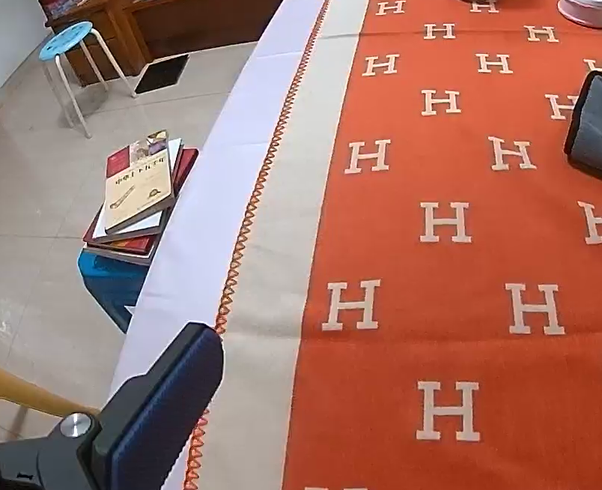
Give me the range from the camera to the surface at (153, 55).
=> 241.2 cm
Give me the range from the camera to the runner @ (449, 214).
=> 41.1 cm
Give me the range from the camera to the surface at (545, 458).
=> 26.8 cm
Give me the range from the camera to the surface at (555, 75).
=> 48.6 cm
